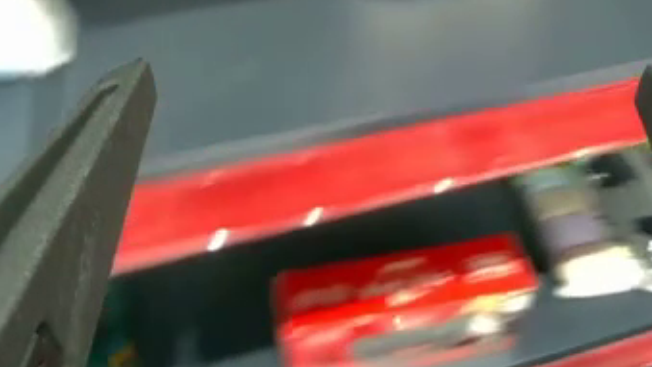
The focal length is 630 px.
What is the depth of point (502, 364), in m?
0.680
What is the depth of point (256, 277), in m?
0.773
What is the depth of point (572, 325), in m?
0.709
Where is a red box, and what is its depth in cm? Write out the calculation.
Pixel: (395, 312)
Edges: (277, 333), (536, 284)
Size in the image = √((536 - 277)² + (333 - 284)²) = 264 px
Actual size ≈ 25.2 cm
Distance from the camera = focal length × actual size / size in the image = 630 × 25.2 / 264 = 60.1 cm
